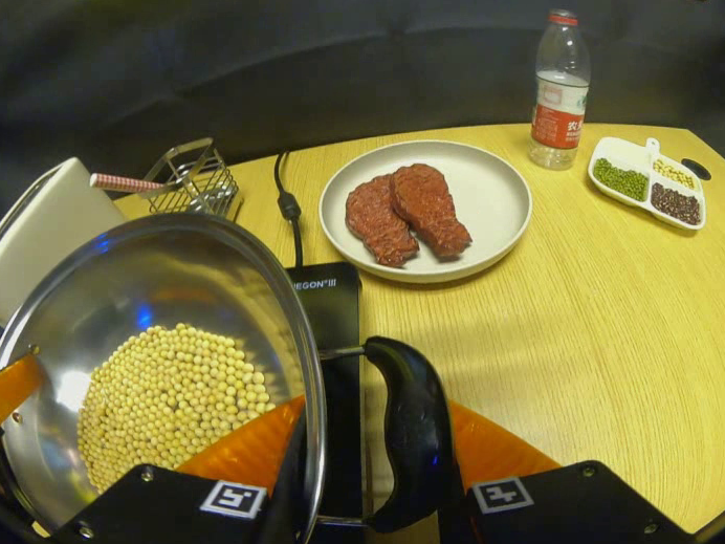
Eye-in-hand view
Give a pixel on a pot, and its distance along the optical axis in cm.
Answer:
(150, 287), 21.4 centimeters
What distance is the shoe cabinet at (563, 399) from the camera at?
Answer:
Not found.
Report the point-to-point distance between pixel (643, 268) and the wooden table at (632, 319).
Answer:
6.7 centimeters.
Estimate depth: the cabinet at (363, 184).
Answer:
No cabinet in view.
